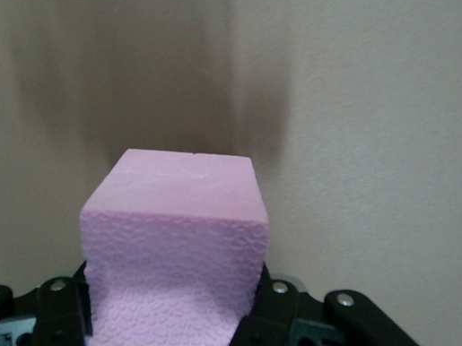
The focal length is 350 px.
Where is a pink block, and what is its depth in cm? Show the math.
Position in the image: (175, 222)
Opposite edges: (82, 247), (265, 247)
Size in pixels = 265 - 82 = 183 px
Real size ≈ 5.8 cm
Depth = focal length × real size / size in pixels = 350 × 5.8 / 183 = 11.1 cm
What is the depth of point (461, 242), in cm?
18.0
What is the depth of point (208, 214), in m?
0.107
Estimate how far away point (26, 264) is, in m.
0.227
